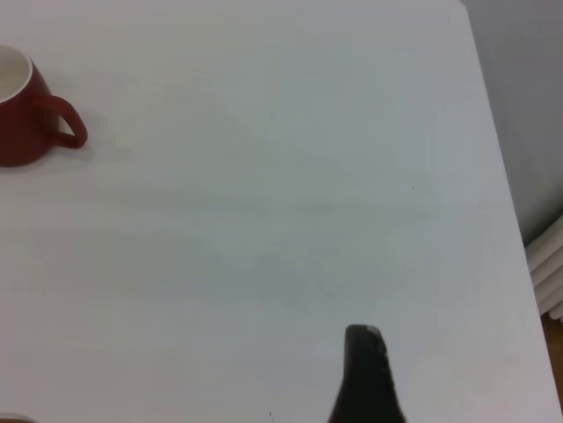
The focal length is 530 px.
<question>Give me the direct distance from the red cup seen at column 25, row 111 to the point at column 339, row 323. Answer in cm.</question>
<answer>34.1 centimeters</answer>
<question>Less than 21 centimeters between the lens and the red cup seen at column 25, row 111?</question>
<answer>no</answer>
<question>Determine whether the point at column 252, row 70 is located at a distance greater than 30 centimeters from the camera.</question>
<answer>yes</answer>
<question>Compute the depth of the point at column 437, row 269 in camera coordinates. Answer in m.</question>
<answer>0.526 meters</answer>
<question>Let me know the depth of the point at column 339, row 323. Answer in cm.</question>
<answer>48.9 centimeters</answer>
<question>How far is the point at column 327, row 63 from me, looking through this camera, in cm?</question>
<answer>65.0 centimeters</answer>
